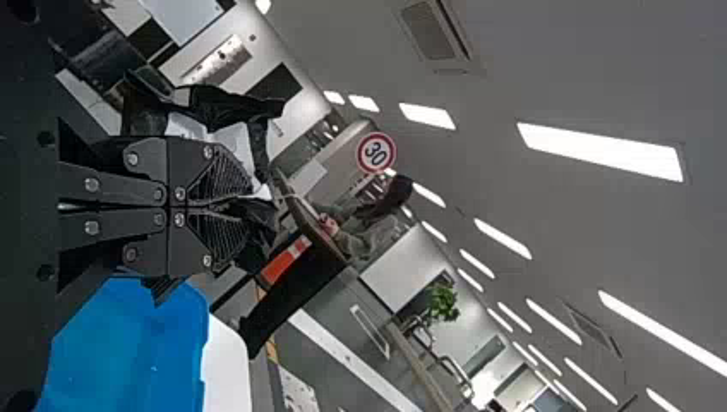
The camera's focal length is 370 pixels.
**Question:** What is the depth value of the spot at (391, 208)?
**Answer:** The depth is 2.614 metres.

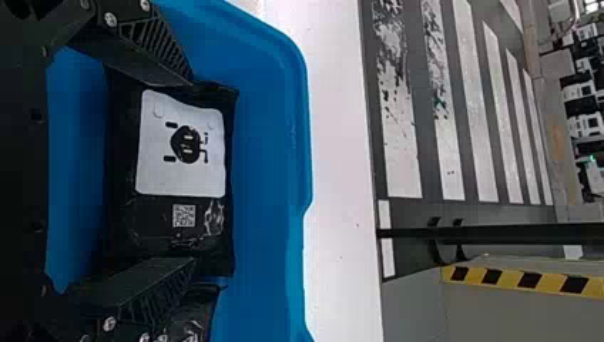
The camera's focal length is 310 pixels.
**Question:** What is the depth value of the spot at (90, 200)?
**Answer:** The depth is 0.180 metres.

